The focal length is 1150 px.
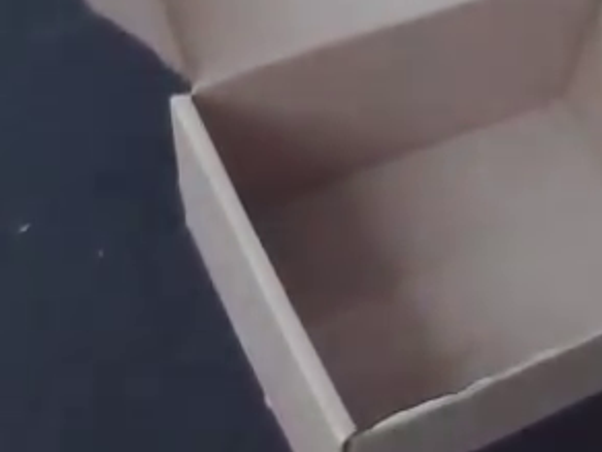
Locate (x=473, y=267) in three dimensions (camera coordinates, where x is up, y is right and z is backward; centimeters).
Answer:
(-1.6, 6.5, -42.8)

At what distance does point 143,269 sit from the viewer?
42.7 centimetres

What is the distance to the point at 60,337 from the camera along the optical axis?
412mm

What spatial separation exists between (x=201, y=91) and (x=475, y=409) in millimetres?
128

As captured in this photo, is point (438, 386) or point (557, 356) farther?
point (438, 386)

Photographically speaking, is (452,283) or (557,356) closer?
(557,356)

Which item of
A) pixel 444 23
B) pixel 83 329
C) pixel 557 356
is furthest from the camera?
pixel 83 329

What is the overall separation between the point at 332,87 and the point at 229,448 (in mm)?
131

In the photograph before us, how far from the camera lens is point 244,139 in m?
0.389

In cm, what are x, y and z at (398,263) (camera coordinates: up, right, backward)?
(-1.4, 3.7, -42.8)

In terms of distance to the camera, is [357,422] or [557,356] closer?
[557,356]

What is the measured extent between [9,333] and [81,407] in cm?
4.1

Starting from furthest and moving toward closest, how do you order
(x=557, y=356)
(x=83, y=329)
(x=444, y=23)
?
(x=83, y=329) → (x=444, y=23) → (x=557, y=356)

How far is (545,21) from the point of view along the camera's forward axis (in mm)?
403

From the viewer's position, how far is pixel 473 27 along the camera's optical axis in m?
0.387

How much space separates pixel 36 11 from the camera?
0.487 metres

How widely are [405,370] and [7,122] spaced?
192mm

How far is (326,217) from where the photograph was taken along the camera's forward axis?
43.6 cm

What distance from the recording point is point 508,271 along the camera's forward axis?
428 mm

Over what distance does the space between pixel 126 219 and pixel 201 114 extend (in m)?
0.089

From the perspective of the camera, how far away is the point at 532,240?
435mm

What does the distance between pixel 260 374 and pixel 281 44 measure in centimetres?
11.9

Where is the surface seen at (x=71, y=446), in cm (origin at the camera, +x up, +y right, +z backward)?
(-7.9, -8.3, -39.2)
